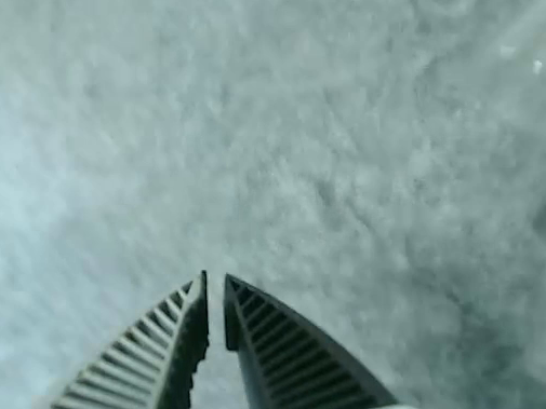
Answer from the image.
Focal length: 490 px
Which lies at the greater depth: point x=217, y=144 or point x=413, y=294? Point x=217, y=144.
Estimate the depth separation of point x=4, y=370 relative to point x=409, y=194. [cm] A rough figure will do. 5 cm.
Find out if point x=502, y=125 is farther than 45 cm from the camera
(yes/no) No.
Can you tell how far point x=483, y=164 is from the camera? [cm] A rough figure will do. 18 cm.
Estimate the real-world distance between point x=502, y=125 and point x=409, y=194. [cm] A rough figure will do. 4 cm.
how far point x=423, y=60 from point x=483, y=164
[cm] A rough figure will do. 5 cm.
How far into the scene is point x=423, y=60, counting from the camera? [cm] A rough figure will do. 21 cm.
